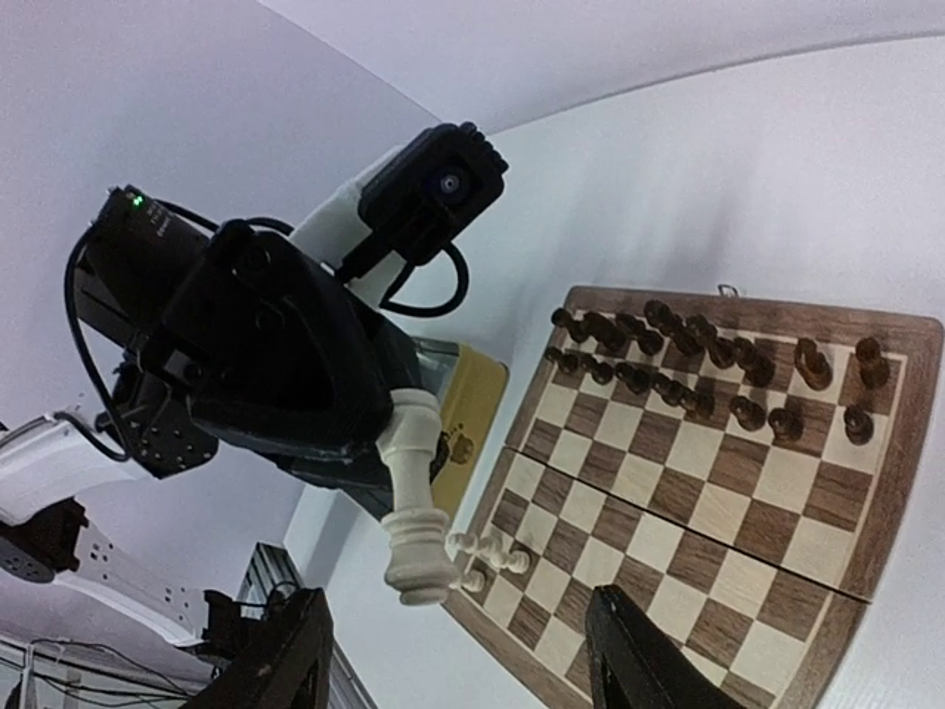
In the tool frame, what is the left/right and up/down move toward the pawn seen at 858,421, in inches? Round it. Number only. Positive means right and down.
[8, 1]
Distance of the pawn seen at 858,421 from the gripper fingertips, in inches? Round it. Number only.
9
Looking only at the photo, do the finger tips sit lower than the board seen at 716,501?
yes
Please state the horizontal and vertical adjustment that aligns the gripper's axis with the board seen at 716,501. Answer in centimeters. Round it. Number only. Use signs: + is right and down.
[14, 9]
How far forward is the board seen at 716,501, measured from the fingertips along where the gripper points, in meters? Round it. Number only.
0.12
